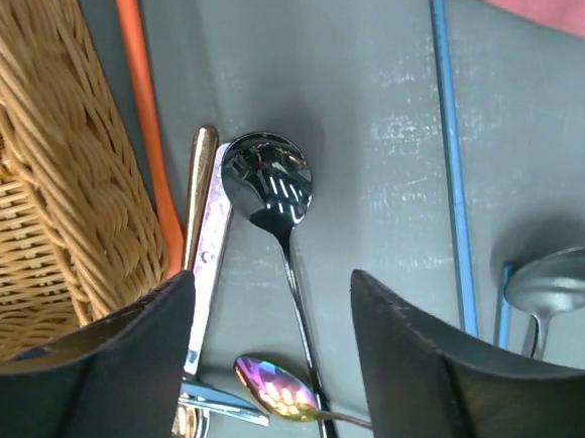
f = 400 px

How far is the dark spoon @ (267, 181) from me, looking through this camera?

16.3 centimetres

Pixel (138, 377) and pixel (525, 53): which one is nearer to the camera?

pixel (138, 377)

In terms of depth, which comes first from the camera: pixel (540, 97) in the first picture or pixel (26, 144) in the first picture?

pixel (26, 144) in the first picture

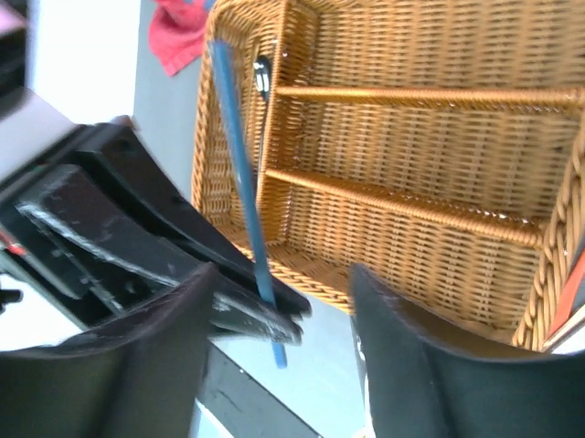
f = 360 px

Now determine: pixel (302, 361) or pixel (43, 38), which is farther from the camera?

pixel (43, 38)

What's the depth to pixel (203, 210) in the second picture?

46.9 centimetres

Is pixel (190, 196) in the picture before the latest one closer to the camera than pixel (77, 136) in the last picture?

no

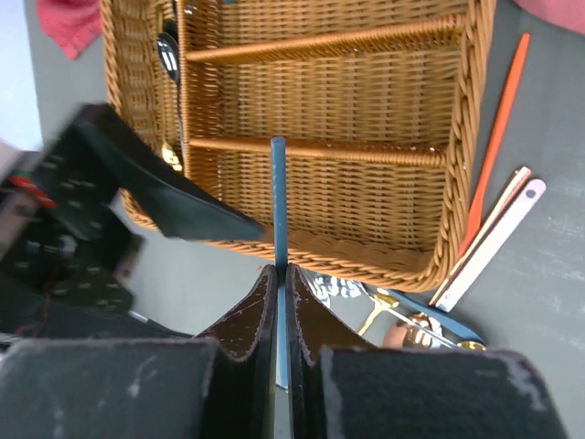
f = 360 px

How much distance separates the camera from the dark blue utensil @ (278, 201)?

12.3 centimetres

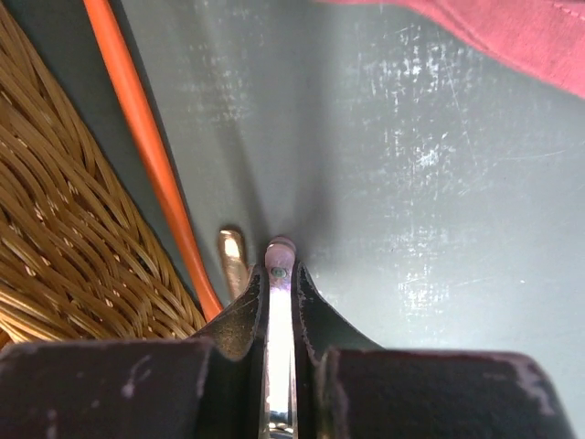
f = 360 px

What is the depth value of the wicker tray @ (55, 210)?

10.4 centimetres

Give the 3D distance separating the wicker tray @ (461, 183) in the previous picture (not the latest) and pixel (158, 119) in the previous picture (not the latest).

38.0 centimetres

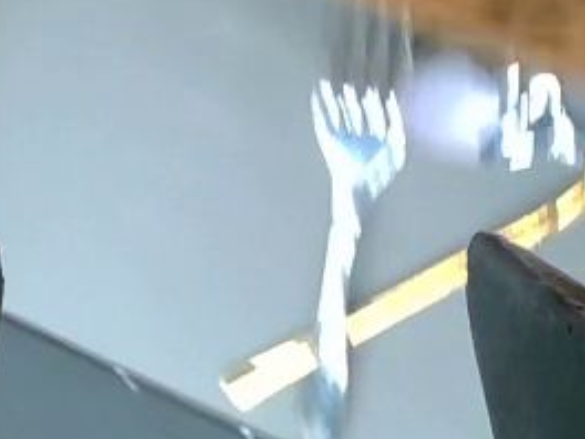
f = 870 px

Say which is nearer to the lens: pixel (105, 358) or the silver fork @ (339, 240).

the silver fork @ (339, 240)

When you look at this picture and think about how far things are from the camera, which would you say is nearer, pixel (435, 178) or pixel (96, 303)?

pixel (435, 178)

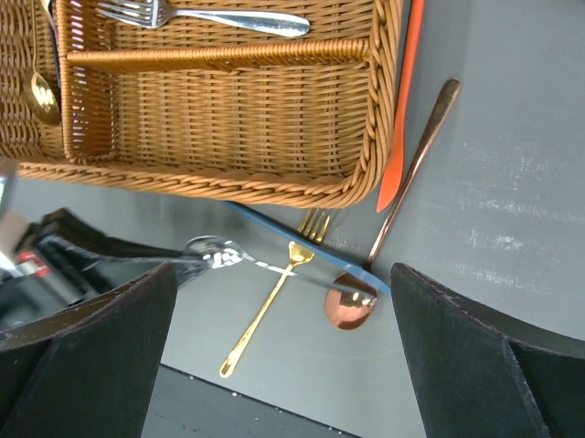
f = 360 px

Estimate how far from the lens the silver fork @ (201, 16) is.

30.2 centimetres

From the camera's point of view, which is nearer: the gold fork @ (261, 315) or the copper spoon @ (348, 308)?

the copper spoon

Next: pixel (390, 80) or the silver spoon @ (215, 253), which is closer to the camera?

pixel (390, 80)

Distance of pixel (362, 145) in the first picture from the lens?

17.7 centimetres

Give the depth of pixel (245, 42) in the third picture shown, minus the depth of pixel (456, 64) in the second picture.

8.2 centimetres

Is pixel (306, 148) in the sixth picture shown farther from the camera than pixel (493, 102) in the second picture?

yes

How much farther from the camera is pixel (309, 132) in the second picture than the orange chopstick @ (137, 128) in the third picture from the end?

28.5 centimetres

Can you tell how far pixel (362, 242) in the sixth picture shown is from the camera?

29.8 centimetres

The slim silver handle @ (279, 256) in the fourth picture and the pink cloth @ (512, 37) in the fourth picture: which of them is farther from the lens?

the slim silver handle

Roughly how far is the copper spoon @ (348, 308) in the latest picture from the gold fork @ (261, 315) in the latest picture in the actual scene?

9.3 centimetres

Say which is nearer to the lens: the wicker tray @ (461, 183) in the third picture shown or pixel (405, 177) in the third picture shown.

the wicker tray @ (461, 183) in the third picture shown

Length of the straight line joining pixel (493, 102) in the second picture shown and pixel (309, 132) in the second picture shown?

20.2 centimetres

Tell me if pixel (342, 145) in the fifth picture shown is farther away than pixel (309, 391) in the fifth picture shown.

no

